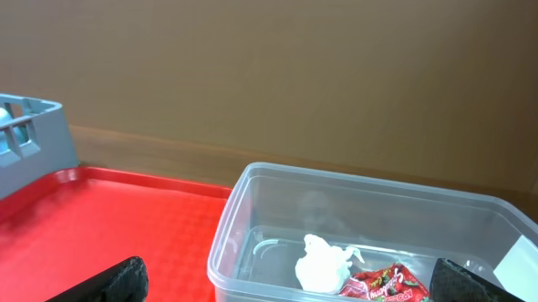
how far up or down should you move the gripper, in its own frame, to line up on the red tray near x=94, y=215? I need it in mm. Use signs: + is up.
-146
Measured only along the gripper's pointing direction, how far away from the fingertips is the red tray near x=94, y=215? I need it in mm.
240
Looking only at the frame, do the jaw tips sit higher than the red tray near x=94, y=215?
no
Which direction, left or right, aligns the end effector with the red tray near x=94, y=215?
left
